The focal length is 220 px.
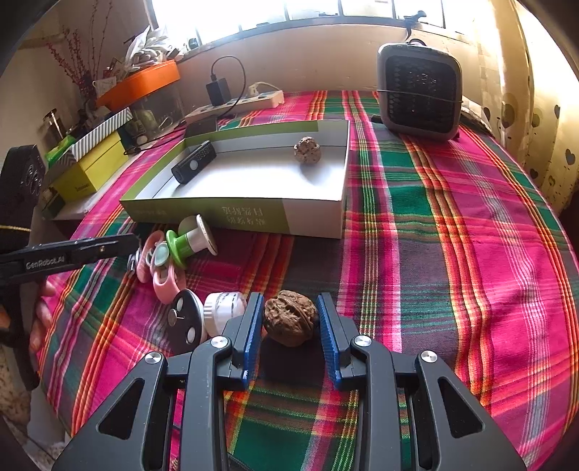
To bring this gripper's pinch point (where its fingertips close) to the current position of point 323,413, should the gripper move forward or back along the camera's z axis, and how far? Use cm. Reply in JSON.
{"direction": "back", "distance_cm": 4.1}

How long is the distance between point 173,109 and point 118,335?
0.686m

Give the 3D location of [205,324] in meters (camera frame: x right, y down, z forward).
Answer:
(-0.044, 0.043, 0.108)

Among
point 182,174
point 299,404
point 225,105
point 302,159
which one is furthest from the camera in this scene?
point 225,105

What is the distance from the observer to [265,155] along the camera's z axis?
0.843 ft

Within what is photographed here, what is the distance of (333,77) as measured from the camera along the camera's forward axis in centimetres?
46.3

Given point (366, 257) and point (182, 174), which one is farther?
point (182, 174)

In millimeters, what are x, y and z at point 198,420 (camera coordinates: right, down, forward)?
(-23, 46, 41)

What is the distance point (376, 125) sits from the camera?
27.8 cm

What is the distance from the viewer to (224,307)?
11.0 cm

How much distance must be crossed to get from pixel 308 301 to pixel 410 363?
6.1 centimetres

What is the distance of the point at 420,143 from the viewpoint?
0.767 feet

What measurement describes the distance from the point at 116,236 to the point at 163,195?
0.372 ft

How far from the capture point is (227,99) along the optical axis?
17.95 inches

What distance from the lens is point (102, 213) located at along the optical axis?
0.280 meters

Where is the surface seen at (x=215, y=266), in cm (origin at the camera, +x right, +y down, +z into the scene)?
(-5.5, 1.8, 16.3)

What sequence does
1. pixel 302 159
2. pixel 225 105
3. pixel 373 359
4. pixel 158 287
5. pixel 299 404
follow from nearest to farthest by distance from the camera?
1. pixel 373 359
2. pixel 299 404
3. pixel 158 287
4. pixel 302 159
5. pixel 225 105

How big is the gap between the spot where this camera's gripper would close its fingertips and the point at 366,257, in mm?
60

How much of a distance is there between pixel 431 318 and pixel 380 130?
0.264m

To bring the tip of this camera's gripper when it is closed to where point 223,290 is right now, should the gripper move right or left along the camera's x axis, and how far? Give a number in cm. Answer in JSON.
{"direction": "left", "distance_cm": 4.6}

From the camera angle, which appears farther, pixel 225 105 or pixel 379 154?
pixel 225 105

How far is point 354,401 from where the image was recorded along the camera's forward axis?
0.089 meters

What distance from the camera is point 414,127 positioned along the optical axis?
0.232 meters

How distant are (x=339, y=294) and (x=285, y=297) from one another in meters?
0.038

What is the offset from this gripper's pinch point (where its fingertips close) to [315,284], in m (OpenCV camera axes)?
(0.016, -0.010, 0.010)

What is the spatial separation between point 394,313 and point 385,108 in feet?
0.858
